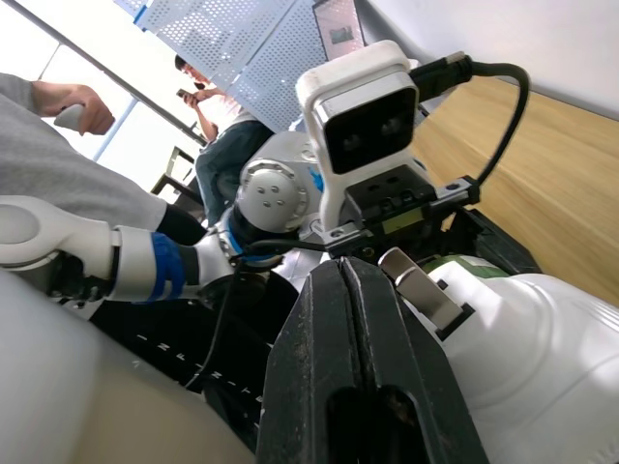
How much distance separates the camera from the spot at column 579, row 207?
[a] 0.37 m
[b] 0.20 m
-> [a] 0.37 m
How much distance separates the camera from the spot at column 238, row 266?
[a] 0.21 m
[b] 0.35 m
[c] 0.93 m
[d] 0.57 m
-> [b] 0.35 m
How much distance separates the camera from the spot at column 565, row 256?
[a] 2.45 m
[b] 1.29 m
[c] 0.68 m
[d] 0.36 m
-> [d] 0.36 m
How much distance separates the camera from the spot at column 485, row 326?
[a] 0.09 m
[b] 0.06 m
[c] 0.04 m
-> [a] 0.09 m
